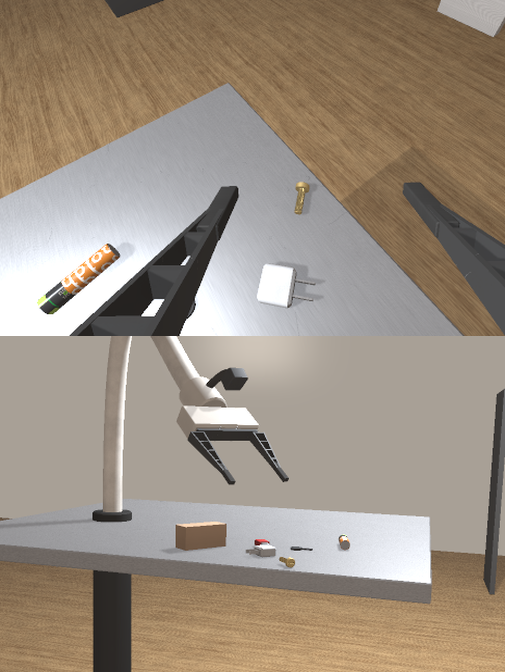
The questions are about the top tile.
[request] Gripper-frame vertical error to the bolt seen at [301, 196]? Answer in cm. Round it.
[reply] 6 cm down.
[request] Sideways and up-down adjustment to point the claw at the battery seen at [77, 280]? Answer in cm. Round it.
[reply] Go 21 cm to the left and 12 cm down.
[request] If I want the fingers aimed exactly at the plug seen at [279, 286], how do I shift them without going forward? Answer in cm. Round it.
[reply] Approximately 3 cm to the left and 11 cm down.
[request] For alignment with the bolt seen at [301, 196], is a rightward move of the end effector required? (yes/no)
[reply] No.
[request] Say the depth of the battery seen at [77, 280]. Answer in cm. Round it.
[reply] Its depth is about 26 cm.
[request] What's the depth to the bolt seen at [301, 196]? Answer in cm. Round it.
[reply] 30 cm, roughly.
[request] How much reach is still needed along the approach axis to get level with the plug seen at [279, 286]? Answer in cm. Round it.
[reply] About 4 cm.
